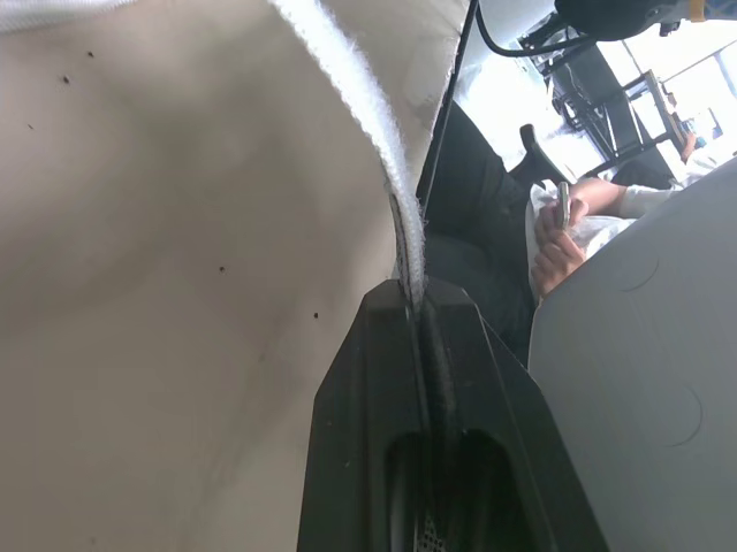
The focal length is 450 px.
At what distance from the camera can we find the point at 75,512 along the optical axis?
74 millimetres

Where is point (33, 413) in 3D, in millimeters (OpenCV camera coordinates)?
(-56, 23, 74)

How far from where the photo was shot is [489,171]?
2.950 ft

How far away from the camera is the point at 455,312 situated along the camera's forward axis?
7.5cm

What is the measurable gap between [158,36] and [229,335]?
86 mm

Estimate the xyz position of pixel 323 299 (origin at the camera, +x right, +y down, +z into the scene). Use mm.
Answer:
(-14, 7, 130)

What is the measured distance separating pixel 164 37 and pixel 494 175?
84.8 cm

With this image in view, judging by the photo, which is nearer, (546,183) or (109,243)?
(109,243)

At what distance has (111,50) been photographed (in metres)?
0.112

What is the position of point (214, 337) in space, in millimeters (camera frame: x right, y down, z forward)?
(-36, 14, 102)

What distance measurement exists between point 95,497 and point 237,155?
0.089 meters

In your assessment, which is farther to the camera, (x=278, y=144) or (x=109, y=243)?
(x=278, y=144)

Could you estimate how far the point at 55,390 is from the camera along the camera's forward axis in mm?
78

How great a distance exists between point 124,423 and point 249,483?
29mm

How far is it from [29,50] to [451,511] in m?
0.124

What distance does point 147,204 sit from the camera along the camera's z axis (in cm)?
10.3

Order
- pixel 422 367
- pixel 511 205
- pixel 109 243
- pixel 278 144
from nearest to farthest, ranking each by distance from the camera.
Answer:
pixel 422 367
pixel 109 243
pixel 278 144
pixel 511 205

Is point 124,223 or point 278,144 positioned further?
point 278,144

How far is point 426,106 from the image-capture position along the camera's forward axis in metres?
0.234

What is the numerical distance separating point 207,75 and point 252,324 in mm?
76

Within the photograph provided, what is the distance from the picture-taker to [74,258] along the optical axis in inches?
3.45

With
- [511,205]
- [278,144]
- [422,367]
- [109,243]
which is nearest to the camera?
[422,367]

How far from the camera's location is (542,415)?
0.200ft
